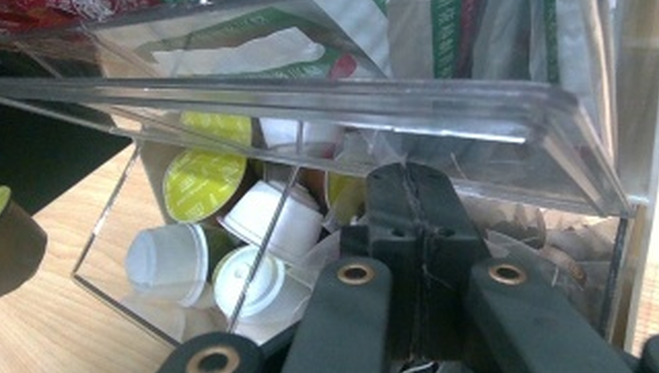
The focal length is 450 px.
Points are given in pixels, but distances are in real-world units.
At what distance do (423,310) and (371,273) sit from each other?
0.055 feet

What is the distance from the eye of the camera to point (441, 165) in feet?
0.42

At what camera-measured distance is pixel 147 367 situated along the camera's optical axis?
297 millimetres

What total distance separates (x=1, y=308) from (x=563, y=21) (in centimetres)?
48.6

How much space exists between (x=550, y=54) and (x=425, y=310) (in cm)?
6.2

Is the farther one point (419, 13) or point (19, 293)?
point (19, 293)

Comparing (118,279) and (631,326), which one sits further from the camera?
(118,279)

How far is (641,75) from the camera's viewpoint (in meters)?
0.10

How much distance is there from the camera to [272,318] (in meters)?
0.21

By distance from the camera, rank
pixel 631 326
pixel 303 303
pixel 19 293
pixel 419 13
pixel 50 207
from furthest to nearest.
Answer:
pixel 50 207 > pixel 19 293 > pixel 303 303 > pixel 631 326 > pixel 419 13

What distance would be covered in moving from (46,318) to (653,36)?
0.43m

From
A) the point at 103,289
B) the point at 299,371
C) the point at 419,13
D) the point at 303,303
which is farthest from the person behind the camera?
the point at 103,289

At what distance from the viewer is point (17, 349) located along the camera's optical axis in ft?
1.18

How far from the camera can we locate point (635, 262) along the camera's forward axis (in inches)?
4.61

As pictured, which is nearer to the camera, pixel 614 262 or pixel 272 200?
pixel 614 262

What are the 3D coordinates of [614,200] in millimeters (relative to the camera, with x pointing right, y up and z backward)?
(59, -3, -87)

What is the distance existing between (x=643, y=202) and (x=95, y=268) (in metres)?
0.26

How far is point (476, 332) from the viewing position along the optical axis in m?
0.07

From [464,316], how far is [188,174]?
0.20 m

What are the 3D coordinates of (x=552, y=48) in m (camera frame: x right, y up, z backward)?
(0.049, 0.030, -0.093)

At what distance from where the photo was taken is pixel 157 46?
100 mm

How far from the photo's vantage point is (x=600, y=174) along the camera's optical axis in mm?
72

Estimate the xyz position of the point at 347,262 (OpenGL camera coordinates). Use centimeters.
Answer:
(0.3, -1.2, -7.4)
